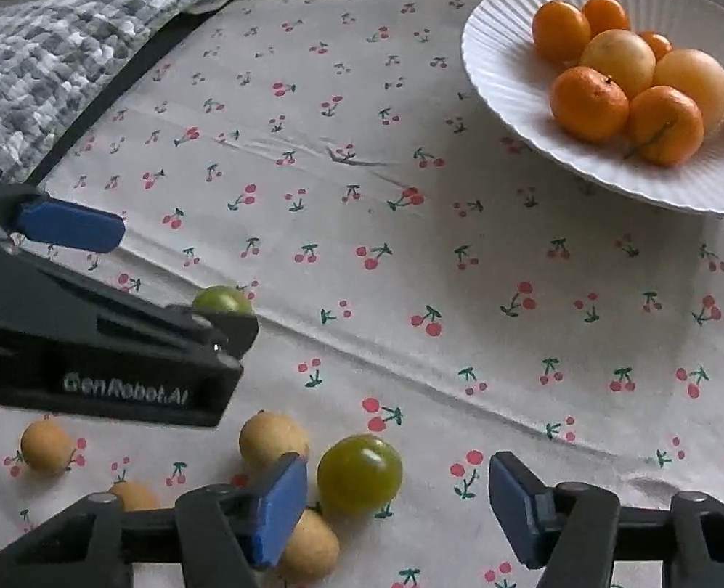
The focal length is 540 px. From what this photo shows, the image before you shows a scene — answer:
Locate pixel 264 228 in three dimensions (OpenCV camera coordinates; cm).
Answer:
(-4.9, -3.4, 27.0)

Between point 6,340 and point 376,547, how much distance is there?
148 millimetres

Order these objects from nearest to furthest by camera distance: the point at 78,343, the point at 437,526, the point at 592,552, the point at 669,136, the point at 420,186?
the point at 592,552, the point at 78,343, the point at 437,526, the point at 669,136, the point at 420,186

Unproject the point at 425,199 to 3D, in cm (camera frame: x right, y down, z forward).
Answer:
(3.1, -4.7, 26.3)

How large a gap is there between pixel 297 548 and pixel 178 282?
0.485 ft

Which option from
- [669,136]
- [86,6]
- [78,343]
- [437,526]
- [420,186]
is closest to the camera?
[78,343]

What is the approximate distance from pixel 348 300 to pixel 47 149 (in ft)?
0.821

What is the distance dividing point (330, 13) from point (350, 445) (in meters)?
0.316

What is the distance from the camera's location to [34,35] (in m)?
0.337

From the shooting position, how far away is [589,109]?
217mm

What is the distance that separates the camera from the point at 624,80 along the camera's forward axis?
229mm

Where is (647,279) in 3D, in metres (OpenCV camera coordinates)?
(0.129, -0.009, 0.221)

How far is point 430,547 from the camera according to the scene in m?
0.182

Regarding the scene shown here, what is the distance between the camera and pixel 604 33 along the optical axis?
239mm

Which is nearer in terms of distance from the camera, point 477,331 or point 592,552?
point 592,552

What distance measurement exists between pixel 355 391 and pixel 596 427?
99mm

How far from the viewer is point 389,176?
274 millimetres

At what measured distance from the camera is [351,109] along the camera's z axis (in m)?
0.305

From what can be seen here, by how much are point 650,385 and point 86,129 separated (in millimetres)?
391

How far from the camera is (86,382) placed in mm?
108

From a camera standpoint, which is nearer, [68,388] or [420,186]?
[68,388]

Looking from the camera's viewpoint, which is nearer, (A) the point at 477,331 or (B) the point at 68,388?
(B) the point at 68,388

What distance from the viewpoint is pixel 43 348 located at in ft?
0.318
